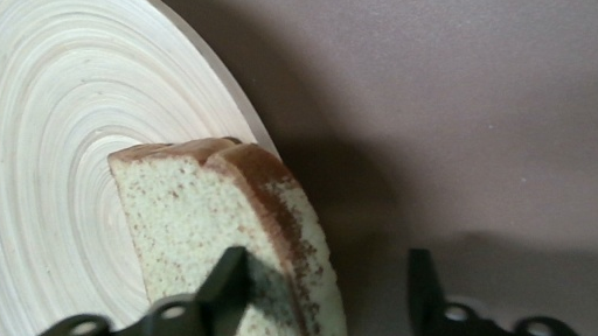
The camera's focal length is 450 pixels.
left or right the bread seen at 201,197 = Left
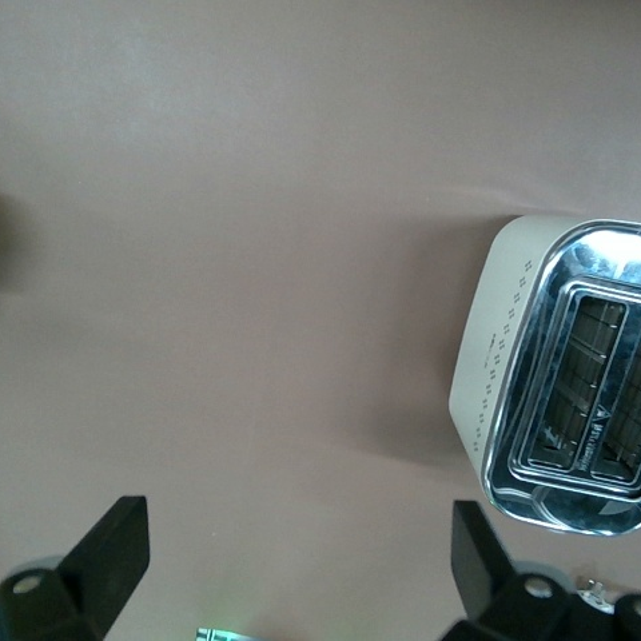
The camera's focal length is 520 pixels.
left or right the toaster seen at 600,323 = Right
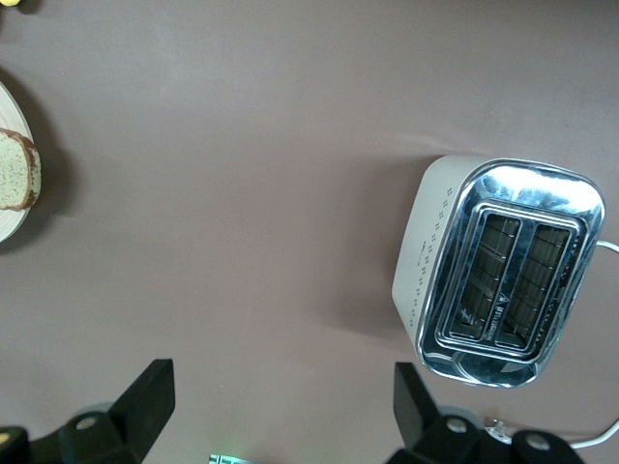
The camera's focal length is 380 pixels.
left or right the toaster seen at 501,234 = Right
